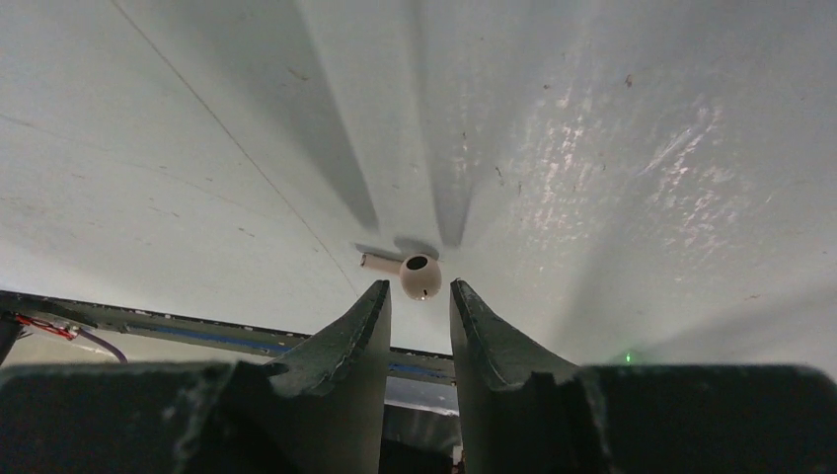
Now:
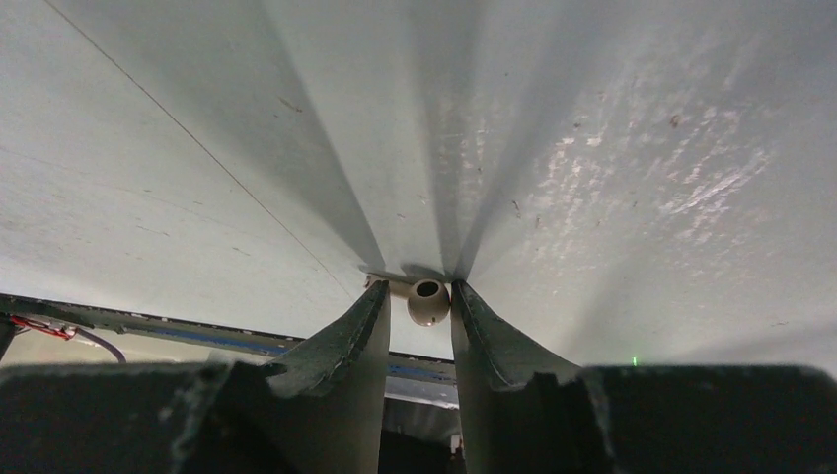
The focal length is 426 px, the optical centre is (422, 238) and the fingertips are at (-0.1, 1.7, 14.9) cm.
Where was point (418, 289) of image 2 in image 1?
[408, 263]
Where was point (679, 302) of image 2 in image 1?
[657, 275]
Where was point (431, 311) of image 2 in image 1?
[423, 283]
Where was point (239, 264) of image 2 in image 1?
[243, 247]
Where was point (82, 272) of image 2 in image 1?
[91, 262]
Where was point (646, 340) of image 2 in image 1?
[632, 321]
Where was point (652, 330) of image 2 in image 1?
[637, 309]
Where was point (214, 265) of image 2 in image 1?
[220, 249]
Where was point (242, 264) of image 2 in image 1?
[246, 247]
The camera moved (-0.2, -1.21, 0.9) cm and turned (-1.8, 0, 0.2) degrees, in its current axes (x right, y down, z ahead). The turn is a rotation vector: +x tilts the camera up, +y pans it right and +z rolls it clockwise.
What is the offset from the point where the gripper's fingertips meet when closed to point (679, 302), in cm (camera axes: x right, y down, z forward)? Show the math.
In image 1: (657, 275)
Lens distortion: small
Without the rotation = (657, 275) rotated by (1.8, 0, -0.2) degrees = (657, 261)
Shift in y = 261 − 302 = -41 px
Pixels from centre = 261 − 238 = 23 px
Depth = (focal length × move down − pixels from centre × move ahead) / shift = (426 × (-1.21) − 23 × 0.9) / (-41) = (-515.46 − 20.7) / (-41) = -536.16 / (-41) = 13.1 cm
Right of the camera = (x − centre x) × depth / focal length = (679 − 422) × 13.1 / 426 = 7.9 cm
Down from the camera = (y − centre y) × depth / focal length = (302 − 238) × 13.1 / 426 = 2.0 cm
From the fingertips = (right, down, depth) − fingertips = (7.9, 2.0, 13.1) − (-0.1, 1.7, 14.9) = (8.0, 0.3, -1.8) cm
Between the fingers? no
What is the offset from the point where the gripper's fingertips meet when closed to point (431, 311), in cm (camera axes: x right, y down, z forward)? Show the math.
In image 1: (423, 283)
Lens distortion: small
Without the rotation = (423, 283) rotated by (1.8, 0, -0.2) degrees = (423, 270)
Shift in y = 270 − 311 = -41 px
Pixels from centre = 270 − 238 = 32 px
Depth = (focal length × move down − pixels from centre × move ahead) / shift = (426 × (-1.21) − 32 × 0.9) / (-41) = (-515.46 − 28.8) / (-41) = -544.26 / (-41) = 13.3 cm
Right of the camera = (x − centre x) × depth / focal length = (431 − 422) × 13.3 / 426 = 0.3 cm
Down from the camera = (y − centre y) × depth / focal length = (311 − 238) × 13.3 / 426 = 2.3 cm
From the fingertips = (right, down, depth) − fingertips = (0.3, 2.3, 13.3) − (-0.1, 1.7, 14.9) = (0.4, 0.6, -1.6) cm
Between the fingers? yes
